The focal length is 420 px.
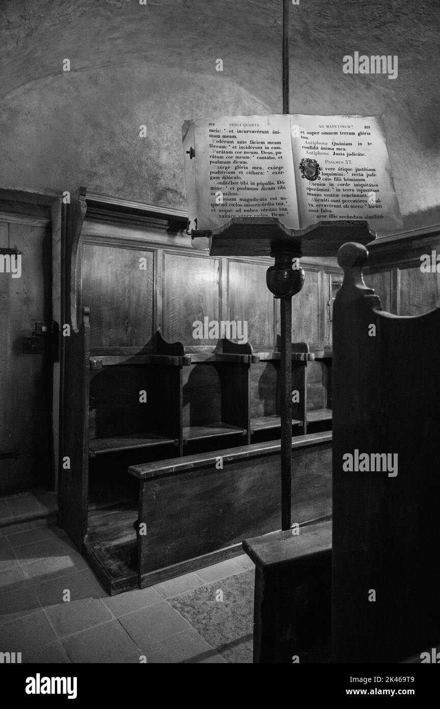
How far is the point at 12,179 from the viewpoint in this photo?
9.45ft

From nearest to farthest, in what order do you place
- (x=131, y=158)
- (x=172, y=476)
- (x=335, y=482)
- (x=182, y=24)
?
1. (x=335, y=482)
2. (x=172, y=476)
3. (x=182, y=24)
4. (x=131, y=158)

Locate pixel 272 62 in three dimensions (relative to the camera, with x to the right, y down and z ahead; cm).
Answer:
(38, -214, 310)

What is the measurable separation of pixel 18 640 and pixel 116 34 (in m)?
3.36

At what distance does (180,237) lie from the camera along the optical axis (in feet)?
11.0

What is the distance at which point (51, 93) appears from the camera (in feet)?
9.77

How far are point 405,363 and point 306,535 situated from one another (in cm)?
66

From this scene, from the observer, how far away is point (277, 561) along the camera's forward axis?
3.65 ft

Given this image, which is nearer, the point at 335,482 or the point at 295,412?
the point at 335,482

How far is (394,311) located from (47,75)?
326 centimetres

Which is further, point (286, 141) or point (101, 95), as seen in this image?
point (101, 95)

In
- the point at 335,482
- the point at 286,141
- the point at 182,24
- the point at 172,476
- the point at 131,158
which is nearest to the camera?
the point at 335,482

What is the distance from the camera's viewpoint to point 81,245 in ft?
9.70

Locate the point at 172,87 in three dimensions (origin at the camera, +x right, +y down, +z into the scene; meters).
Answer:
(-0.38, -2.13, 3.38)

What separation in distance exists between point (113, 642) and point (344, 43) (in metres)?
3.56

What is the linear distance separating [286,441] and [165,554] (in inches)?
47.4

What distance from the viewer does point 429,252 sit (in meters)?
3.50

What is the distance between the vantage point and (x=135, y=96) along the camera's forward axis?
3252 mm

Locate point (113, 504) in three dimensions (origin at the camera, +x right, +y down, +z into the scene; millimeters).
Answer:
(-752, 1057, 2977)

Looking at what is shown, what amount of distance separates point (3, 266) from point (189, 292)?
1.36m

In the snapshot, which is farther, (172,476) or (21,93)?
(21,93)

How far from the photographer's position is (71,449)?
2.65m

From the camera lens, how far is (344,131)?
1.43 metres
